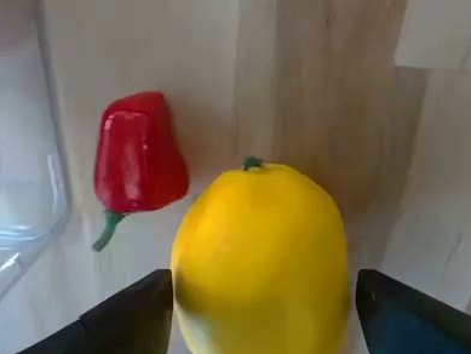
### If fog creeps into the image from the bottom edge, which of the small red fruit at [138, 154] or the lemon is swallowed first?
the lemon

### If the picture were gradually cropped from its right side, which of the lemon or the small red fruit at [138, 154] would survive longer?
the small red fruit

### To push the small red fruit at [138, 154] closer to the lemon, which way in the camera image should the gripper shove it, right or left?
right

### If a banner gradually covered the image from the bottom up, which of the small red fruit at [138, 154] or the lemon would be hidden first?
the lemon

